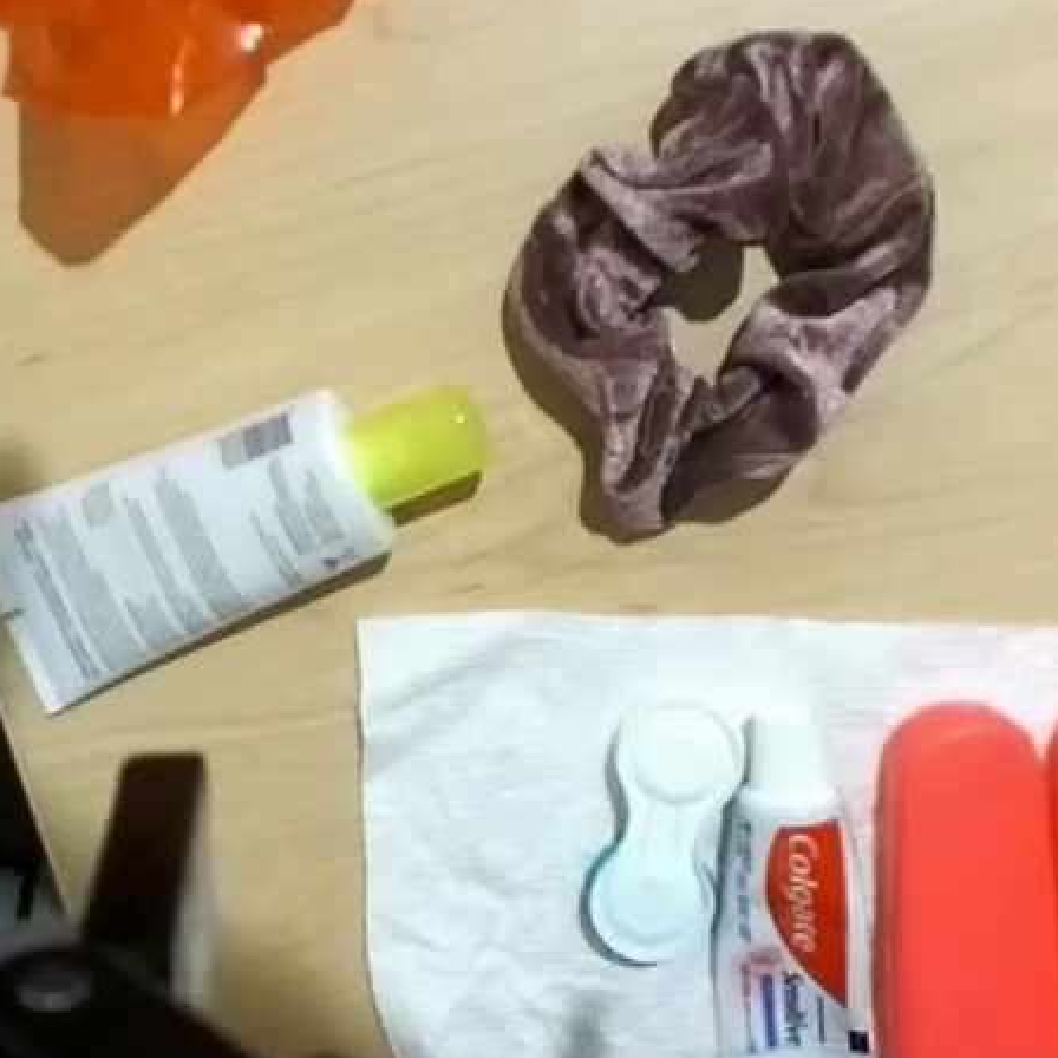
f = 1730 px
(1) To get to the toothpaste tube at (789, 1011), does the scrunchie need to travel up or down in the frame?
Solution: down
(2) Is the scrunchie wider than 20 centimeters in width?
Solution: nope
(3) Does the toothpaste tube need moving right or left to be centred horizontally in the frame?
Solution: left
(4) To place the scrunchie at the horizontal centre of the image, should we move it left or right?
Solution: left
